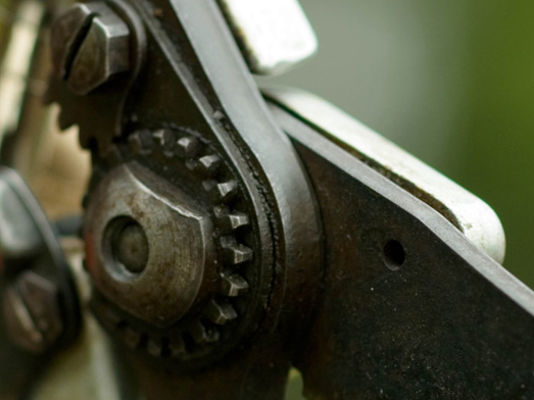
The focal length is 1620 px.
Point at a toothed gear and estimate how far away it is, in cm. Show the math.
Pixel: (228, 240)
Edges: (176, 126), (201, 360)
Size in the image = √((201 − 176)² + (360 − 126)²) = 235 px
Real size ≈ 2.1 cm
Distance from the camera = focal length × real size ÷ size in the image = 1620 × 2.1 ÷ 235 = 14.5 cm
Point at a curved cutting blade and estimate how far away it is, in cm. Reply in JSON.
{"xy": [477, 362], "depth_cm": 13.0}
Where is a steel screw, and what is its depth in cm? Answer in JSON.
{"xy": [90, 46], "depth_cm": 14.7}
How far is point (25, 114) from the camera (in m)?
0.191
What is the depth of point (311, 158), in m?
0.143
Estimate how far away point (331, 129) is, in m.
0.145
